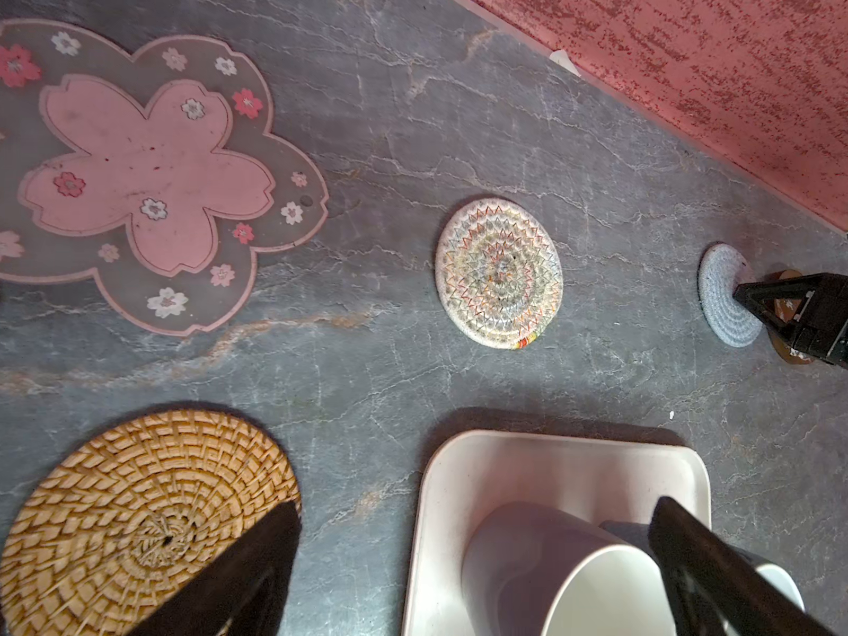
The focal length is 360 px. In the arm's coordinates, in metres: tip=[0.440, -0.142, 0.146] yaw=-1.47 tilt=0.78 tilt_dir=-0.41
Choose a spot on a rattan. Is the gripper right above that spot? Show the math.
Rattan: at (169, 484)
Where the gripper would land: (372, 449)
Error right in the image ≈ -0.093 m
Error up in the image ≈ -0.009 m
Image right, in the arm's axes = (cos(yaw), sin(yaw)) = (cos(-1.47), sin(-1.47)) = (0.101, -0.995)
Image up, in the arm's axes = (-sin(yaw), cos(yaw)) = (0.995, 0.101)
Move = error right * image right + error up * image up = -0.093 * (0.101, -0.995) + (-0.009) * (0.995, 0.101) = (-0.018, 0.092) m
Goal = tip + move = (0.440, -0.142) + (-0.018, 0.092) = (0.422, -0.050) m
Length of the move = sqrt((-0.018)^2 + 0.092^2) = 0.094 m
Lined up (within 0.02 m)? 0.094 >= 0.02, so no
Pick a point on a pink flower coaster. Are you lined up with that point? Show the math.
Pink flower coaster: at (137, 182)
Where the gripper would land: (372, 449)
Error right in the image ≈ -0.124 m
Error up in the image ≈ 0.128 m
Image right, in the arm's axes = (cos(yaw), sin(yaw)) = (cos(-1.47), sin(-1.47)) = (0.101, -0.995)
Image up, in the arm's axes = (-sin(yaw), cos(yaw)) = (0.995, 0.101)
Move = error right * image right + error up * image up = -0.124 * (0.101, -0.995) + 0.128 * (0.995, 0.101) = (0.115, 0.136) m
Goal = tip + move = (0.440, -0.142) + (0.115, 0.136) = (0.555, -0.006) m
Length of the move = sqrt(0.115^2 + 0.136^2) = 0.178 m
Lined up (within 0.02 m)? 0.178 >= 0.02, so no
